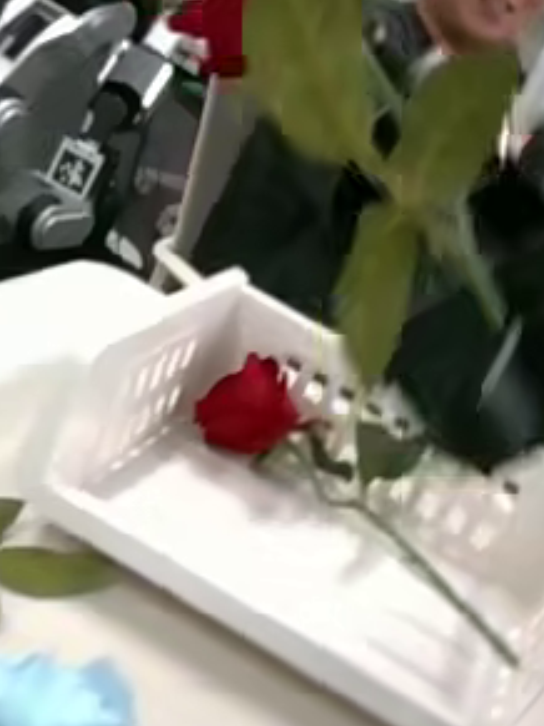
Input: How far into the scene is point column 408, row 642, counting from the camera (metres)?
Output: 0.65 m
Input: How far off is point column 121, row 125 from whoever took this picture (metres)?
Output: 1.92 m
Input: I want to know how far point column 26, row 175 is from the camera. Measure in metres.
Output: 2.19 m
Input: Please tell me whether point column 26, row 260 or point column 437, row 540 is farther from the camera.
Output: Point column 26, row 260
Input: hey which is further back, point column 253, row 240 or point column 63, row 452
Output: Point column 253, row 240
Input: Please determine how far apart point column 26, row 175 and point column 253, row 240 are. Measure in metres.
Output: 1.10 m
